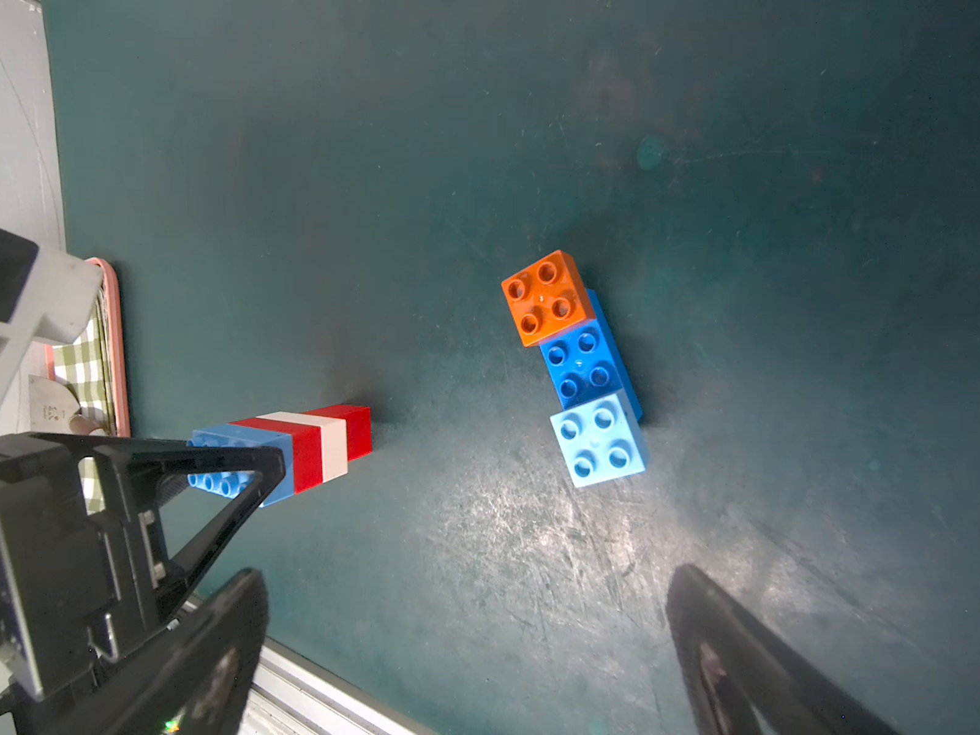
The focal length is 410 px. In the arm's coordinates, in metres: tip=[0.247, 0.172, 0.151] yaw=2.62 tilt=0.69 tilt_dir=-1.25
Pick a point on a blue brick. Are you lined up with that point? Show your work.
Blue brick: pixel (597, 432)
Going straight down, the gripper lands at: (575, 480)
Error right in the picture ≈ 0.008 m
Error up in the picture ≈ 0.021 m
Picture right, in the arm's axes = (cos(yaw), sin(yaw)) = (cos(2.62), sin(2.62)) = (-0.867, 0.498)
Picture up, in the arm's axes = (-sin(yaw), cos(yaw)) = (-0.498, -0.867)
Move = error right * picture right + error up * picture up = 0.008 * (-0.867, 0.498) + 0.021 * (-0.498, -0.867) = (-0.017, -0.014) m
Target = tip + move = (0.247, 0.172) + (-0.017, -0.014) = (0.230, 0.158) m
Length of the move = sqrt((-0.017)^2 + (-0.014)^2) = 0.022 m
Lined up (within 0.02 m)? 0.022 >= 0.02, so no
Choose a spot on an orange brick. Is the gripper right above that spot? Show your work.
Orange brick: pixel (548, 299)
Going straight down, the gripper lands at: (575, 480)
Error right in the picture ≈ -0.014 m
Error up in the picture ≈ 0.075 m
Picture right, in the arm's axes = (cos(yaw), sin(yaw)) = (cos(2.62), sin(2.62)) = (-0.867, 0.498)
Picture up, in the arm's axes = (-sin(yaw), cos(yaw)) = (-0.498, -0.867)
Move = error right * picture right + error up * picture up = -0.014 * (-0.867, 0.498) + 0.075 * (-0.498, -0.867) = (-0.025, -0.072) m
Target = tip + move = (0.247, 0.172) + (-0.025, -0.072) = (0.222, 0.100) m
Length of the move = sqrt((-0.025)^2 + (-0.072)^2) = 0.076 m
Lined up (within 0.02 m)? 0.076 >= 0.02, so no
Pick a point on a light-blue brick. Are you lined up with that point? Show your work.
Light-blue brick: pixel (225, 483)
Going straight down, the gripper lands at: (575, 480)
Error right in the picture ≈ -0.156 m
Error up in the picture ≈ -0.010 m
Picture right, in the arm's axes = (cos(yaw), sin(yaw)) = (cos(2.62), sin(2.62)) = (-0.867, 0.498)
Picture up, in the arm's axes = (-sin(yaw), cos(yaw)) = (-0.498, -0.867)
Move = error right * picture right + error up * picture up = -0.156 * (-0.867, 0.498) + (-0.010) * (-0.498, -0.867) = (0.140, -0.069) m
Target = tip + move = (0.247, 0.172) + (0.140, -0.069) = (0.387, 0.103) m
Length of the move = sqrt(0.140^2 + (-0.069)^2) = 0.156 m
Lined up (within 0.02 m)? 0.156 >= 0.02, so no
